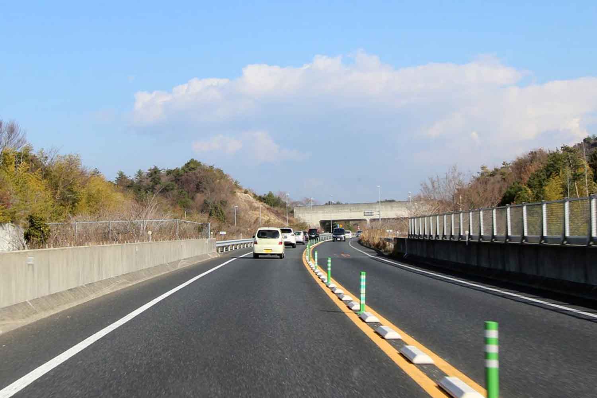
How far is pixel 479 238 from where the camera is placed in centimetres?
2323

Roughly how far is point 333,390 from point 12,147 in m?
52.4

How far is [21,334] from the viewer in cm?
988

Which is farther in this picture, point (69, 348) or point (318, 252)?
point (318, 252)

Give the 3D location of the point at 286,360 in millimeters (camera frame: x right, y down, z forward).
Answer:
(-147, 1955, 7809)

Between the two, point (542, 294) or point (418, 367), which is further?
point (542, 294)

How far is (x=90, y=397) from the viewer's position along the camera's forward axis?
6145mm

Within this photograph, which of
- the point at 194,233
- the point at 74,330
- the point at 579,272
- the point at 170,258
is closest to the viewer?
the point at 74,330

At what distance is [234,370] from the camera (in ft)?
23.8

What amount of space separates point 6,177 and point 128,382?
41.6 meters

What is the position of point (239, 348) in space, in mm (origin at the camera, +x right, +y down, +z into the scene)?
(-791, 1999, 8625)

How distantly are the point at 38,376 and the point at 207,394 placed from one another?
2.10m

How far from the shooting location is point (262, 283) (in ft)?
61.8

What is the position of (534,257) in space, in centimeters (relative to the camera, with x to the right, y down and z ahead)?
(632, 157, 1727)

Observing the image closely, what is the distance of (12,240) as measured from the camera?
28.8 meters

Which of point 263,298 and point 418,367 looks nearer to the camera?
point 418,367

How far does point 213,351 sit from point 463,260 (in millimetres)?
17728

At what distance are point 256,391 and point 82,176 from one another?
55.2 m

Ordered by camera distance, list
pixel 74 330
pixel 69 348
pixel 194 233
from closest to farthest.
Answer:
1. pixel 69 348
2. pixel 74 330
3. pixel 194 233

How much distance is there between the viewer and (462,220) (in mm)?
26188

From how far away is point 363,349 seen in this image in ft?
27.8

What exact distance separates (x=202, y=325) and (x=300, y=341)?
231 cm

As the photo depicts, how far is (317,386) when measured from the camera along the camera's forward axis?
6.50 metres
